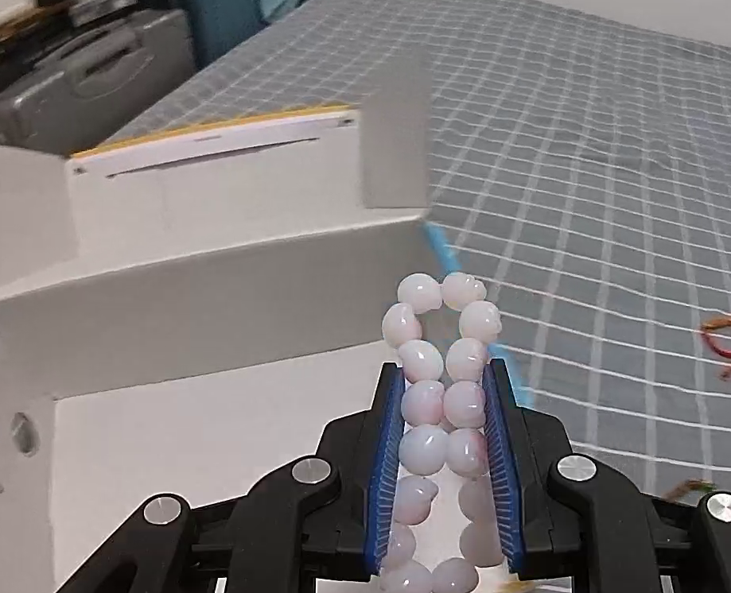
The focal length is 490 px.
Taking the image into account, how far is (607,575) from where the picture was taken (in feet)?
0.16

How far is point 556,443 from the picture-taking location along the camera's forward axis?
0.08 m

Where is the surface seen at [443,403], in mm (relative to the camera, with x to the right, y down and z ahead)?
(17, 25, 110)

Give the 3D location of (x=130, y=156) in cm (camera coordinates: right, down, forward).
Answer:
(-26.1, -14.4, 47.4)

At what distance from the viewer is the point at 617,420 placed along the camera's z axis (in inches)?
12.93

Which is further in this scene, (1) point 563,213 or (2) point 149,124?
(2) point 149,124

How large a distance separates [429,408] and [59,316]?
0.979 feet

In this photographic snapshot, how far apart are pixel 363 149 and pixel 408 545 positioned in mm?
470

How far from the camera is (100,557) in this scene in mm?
57

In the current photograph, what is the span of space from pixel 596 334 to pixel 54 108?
2.691ft

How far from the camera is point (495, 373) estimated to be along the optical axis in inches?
4.24

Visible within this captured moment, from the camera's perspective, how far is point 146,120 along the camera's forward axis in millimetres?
712

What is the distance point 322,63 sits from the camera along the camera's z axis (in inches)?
33.29

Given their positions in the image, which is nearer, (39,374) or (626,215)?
(39,374)

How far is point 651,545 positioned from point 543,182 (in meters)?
0.57

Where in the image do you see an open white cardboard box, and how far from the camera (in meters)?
(191, 442), 0.337 meters

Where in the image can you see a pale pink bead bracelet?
[443,418]

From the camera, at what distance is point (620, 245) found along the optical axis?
47.6cm

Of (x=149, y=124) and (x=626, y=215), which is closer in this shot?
(x=626, y=215)
